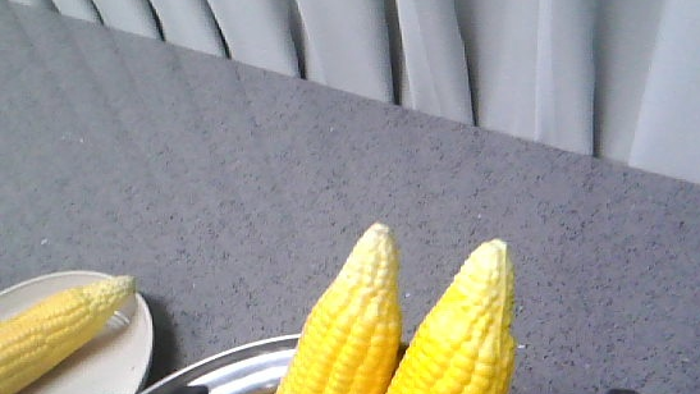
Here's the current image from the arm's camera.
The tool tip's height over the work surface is 0.25 m.
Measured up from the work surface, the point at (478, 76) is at 0.04 m.
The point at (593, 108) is 0.04 m above the work surface.
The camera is 0.36 m above the work surface.
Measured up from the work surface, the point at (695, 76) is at 0.09 m.
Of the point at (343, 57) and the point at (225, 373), the point at (225, 373) is higher.
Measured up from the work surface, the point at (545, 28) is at 0.11 m.
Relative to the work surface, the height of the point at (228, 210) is 0.00 m.
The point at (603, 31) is 0.10 m above the work surface.
